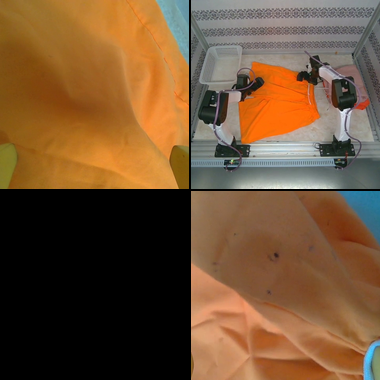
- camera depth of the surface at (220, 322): 13.7 centimeters.
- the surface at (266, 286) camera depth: 10.7 centimeters.
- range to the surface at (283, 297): 10.5 centimeters.
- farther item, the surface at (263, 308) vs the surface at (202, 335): The surface at (202, 335).
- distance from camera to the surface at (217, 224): 11.6 centimeters.
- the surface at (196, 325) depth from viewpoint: 14.2 centimeters.
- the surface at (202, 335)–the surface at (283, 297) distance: 7.2 centimeters.
